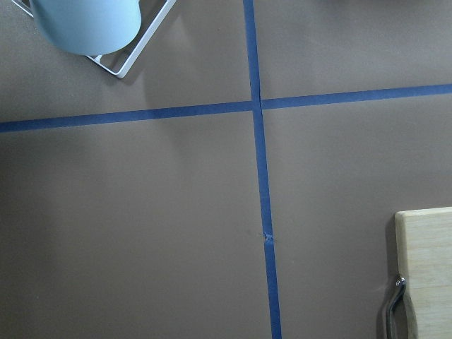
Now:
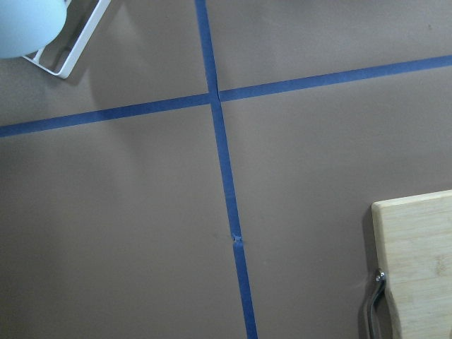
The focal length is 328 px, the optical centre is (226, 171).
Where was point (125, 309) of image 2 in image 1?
[158, 297]
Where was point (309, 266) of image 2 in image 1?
[334, 267]
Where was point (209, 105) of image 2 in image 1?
[251, 112]
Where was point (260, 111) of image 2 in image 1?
[298, 121]
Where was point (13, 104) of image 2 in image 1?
[72, 98]
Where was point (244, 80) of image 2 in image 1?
[285, 91]
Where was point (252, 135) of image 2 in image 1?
[289, 141]
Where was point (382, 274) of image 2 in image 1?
[402, 279]
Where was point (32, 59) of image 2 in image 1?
[94, 59]
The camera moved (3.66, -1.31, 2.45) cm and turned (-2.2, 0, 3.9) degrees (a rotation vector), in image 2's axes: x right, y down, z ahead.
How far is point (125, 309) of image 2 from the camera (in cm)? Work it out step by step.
Same point in image 1: (158, 297)
Lens distortion: small
Without the rotation = (158, 297) rotated by (2.2, 0, -3.9) degrees = (167, 287)
Shift in x = 167 - 125 = 42 px
Pixels from centre = 167 - 226 = -59 px
Depth = (focal length * move right - pixels from centre * move ahead) / shift = (328 * 3.66 - (-59) * 2.45) / 42 = (1200.48 - (-144.55)) / 42 = 1345.03 / 42 = 32.0 cm
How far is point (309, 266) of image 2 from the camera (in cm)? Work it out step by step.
Same point in image 1: (334, 267)
Lens distortion: small
Without the rotation = (334, 267) rotated by (2.2, 0, -3.9) degrees = (339, 246)
Shift in x = 339 - 309 = 30 px
Pixels from centre = 339 - 226 = 113 px
Depth = (focal length * move right - pixels from centre * move ahead) / shift = (328 * 3.66 - 113 * 2.45) / 30 = (1200.48 - 276.85) / 30 = 923.63 / 30 = 30.8 cm
